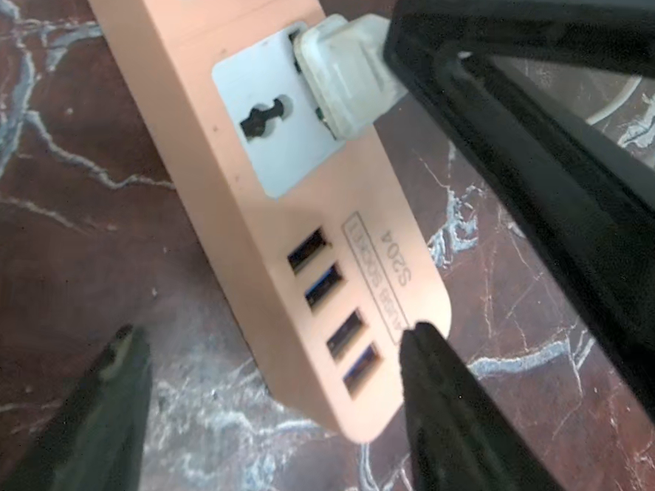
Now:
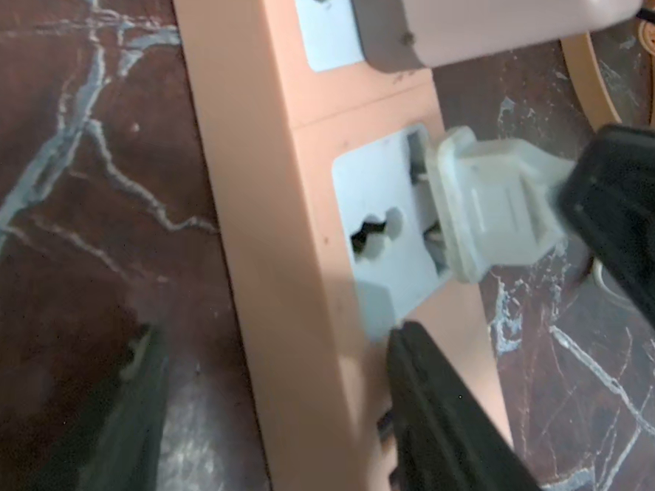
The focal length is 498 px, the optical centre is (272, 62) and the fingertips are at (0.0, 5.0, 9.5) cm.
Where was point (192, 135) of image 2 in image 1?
[125, 109]
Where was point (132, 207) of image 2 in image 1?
[76, 174]
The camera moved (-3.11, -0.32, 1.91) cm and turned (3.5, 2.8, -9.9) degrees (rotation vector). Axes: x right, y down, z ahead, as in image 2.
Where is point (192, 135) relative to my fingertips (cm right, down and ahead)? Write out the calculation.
Match in image 1: (125, 109)
Lens distortion: small
Corrected for the turn = (125, 109) rotated by (-3.5, -2.8, 9.9) degrees = (89, 112)
Shift in x = 89 − 192 = -103 px
Pixels from centre = 89 − 272 = -183 px
Depth = (focal length × move right − pixels from centre × move ahead) / shift = (498 × (-3.11) − (-183) × 1.91) / (-103) = (-1548.78 − (-349.53)) / (-103) = -1199.25 / (-103) = 11.6 cm
Right of the camera = (x − centre x) × depth / focal length = (192 − 272) × 11.6 / 498 = -1.9 cm
Down from the camera = (y − centre y) × depth / focal length = (135 − 62) × 11.6 / 498 = 1.7 cm
From the fingertips = (right, down, depth) − fingertips = (-1.9, 1.7, 11.6) − (0.0, 5.0, 9.5) = (-1.9, -3.3, 2.1) cm
If I closed now, would that point be between the fingertips? no
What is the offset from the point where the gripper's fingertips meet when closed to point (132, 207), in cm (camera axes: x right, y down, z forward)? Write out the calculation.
Match in image 1: (76, 174)
Lens distortion: small
Corrected for the turn = (76, 174) rotated by (-3.5, -2.8, 9.9) degrees = (25, 170)
Shift in x = 25 − 132 = -107 px
Pixels from centre = 25 − 272 = -247 px
Depth = (focal length × move right − pixels from centre × move ahead) / shift = (498 × (-3.11) − (-247) × 1.91) / (-107) = (-1548.78 − (-471.77)) / (-107) = -1077.01 / (-107) = 10.1 cm
Right of the camera = (x − centre x) × depth / focal length = (132 − 272) × 10.1 / 498 = -2.8 cm
Down from the camera = (y − centre y) × depth / focal length = (207 − 62) × 10.1 / 498 = 2.9 cm
From the fingertips = (right, down, depth) − fingertips = (-2.8, 2.9, 10.1) − (0.0, 5.0, 9.5) = (-2.8, -2.1, 0.6) cm
If I closed now, would that point be between the fingertips? no
